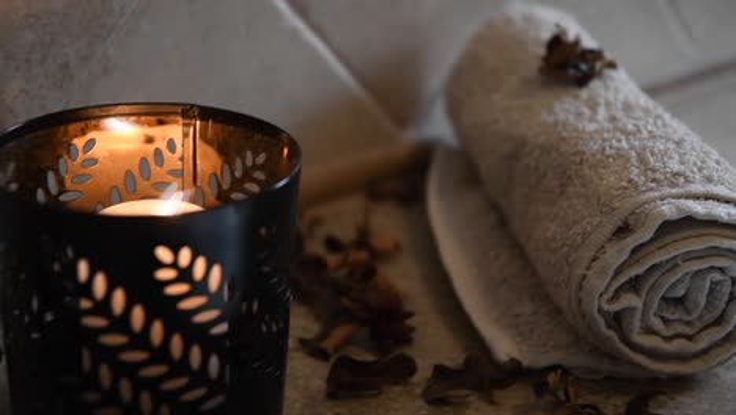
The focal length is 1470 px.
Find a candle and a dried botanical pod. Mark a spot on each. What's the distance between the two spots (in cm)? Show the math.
Candle: pixel (151, 208), depth ≈ 43.3 cm
Dried botanical pod: pixel (471, 379), depth ≈ 47.8 cm
Difference across the image ≈ 11.2 cm
Depth difference = 47.8 - 43.3 = 4.5 cm
Total distance = √(difference across the image² + depth difference²) = √(11.2² + 4.5²) = 12.1 cm
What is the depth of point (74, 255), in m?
0.39
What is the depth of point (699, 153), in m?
0.48
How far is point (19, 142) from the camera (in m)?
0.42
